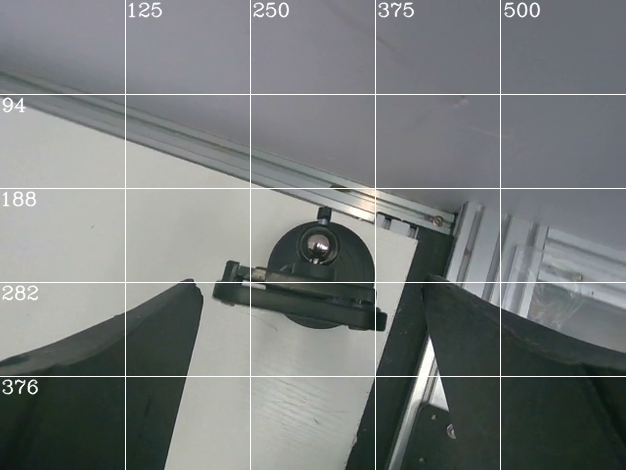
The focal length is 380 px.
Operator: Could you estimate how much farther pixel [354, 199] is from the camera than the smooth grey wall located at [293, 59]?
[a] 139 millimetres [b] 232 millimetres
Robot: a
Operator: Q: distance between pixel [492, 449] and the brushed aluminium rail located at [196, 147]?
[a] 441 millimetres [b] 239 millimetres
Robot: a
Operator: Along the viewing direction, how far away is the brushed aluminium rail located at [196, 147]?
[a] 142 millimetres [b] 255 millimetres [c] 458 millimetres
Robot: c
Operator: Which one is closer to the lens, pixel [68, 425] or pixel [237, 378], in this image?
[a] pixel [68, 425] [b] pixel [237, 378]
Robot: a
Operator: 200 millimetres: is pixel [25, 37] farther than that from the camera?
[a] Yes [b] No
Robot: a
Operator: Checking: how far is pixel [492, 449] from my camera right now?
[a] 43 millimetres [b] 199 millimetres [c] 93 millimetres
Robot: c
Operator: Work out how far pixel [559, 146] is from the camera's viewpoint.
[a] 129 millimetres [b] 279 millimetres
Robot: b
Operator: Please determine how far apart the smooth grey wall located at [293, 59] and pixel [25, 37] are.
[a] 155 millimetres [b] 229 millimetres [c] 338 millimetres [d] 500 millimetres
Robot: c
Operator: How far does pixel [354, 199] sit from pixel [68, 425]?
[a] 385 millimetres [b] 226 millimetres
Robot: a
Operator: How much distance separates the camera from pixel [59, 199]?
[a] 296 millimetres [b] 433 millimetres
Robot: b
